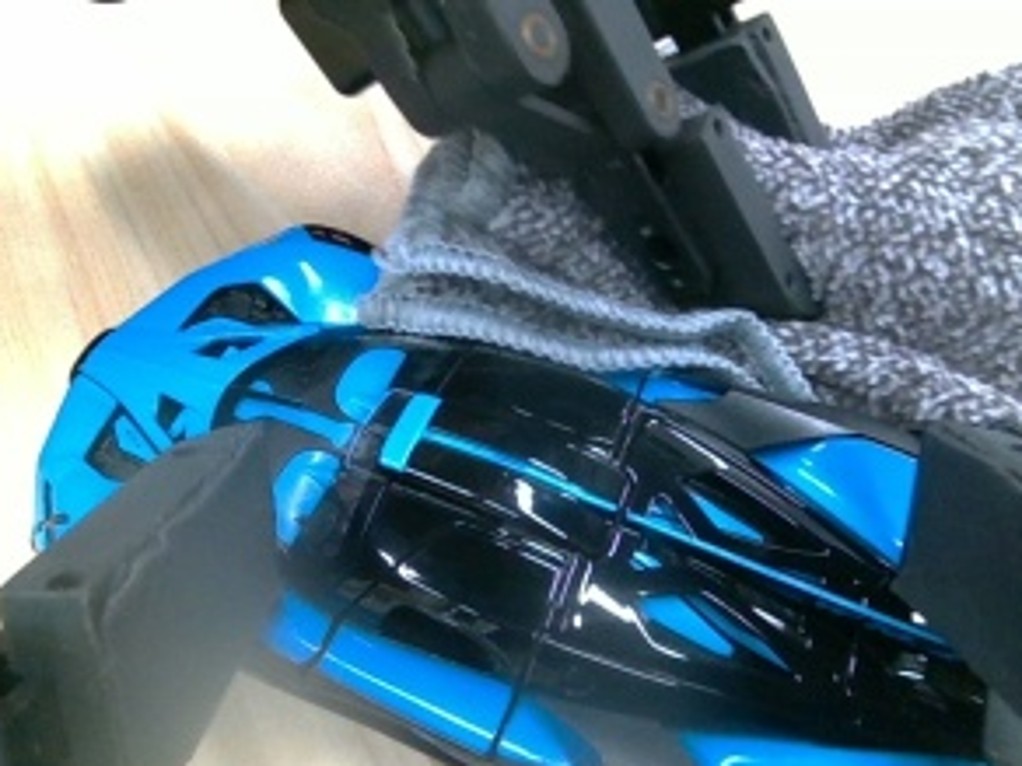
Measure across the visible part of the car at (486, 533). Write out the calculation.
Physical size ≈ 11.8 cm
Edge pixels: (72, 388), (983, 708)
Size in pixels = √((983 − 72)² + (708 − 388)²) = 966 px
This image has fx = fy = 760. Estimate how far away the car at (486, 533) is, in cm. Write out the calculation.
Distance from the camera = focal length × physical size / size in pixels = 760 × 11.8 / 966 = 9.3 cm
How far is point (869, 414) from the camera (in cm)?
11.5
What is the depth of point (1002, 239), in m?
0.112
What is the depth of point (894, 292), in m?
0.116
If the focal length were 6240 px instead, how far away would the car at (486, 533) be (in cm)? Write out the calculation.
Distance from the camera = focal length × physical size / size in pixels = 6240 × 11.8 / 966 = 76.2 cm
